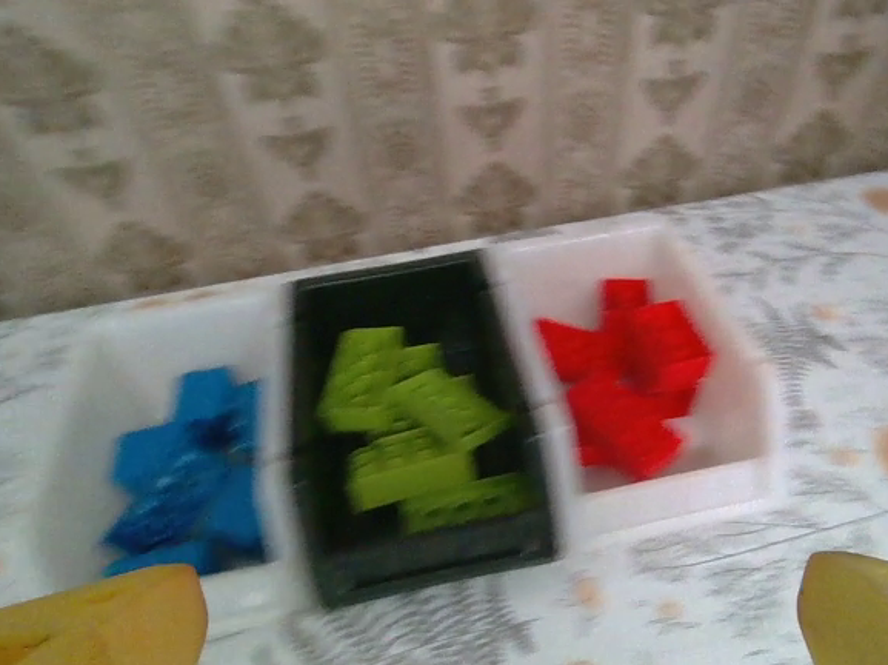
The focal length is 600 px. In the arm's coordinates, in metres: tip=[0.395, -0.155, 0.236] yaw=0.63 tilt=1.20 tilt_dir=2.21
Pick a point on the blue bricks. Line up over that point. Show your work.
Blue bricks: pixel (183, 479)
Where the gripper would land: below the image
Error right in the image ≈ -0.172 m
Error up in the image ≈ 0.137 m
Image right, in the arm's axes = (cos(yaw), sin(yaw)) = (cos(0.63), sin(0.63)) = (0.808, 0.589)
Image up, in the arm's axes = (-sin(yaw), cos(yaw)) = (-0.589, 0.808)
Move = error right × image right + error up × image up = -0.172 × (0.808, 0.589) + 0.137 × (-0.589, 0.808) = (-0.220, 0.009) m
Target = tip + move = (0.395, -0.155) + (-0.220, 0.009) = (0.175, -0.146) m
Length of the move = √((-0.220)² + 0.009²) = 0.220 m
Lined up before moving (within 0.02 m)? 0.220 ≥ 0.02, so no
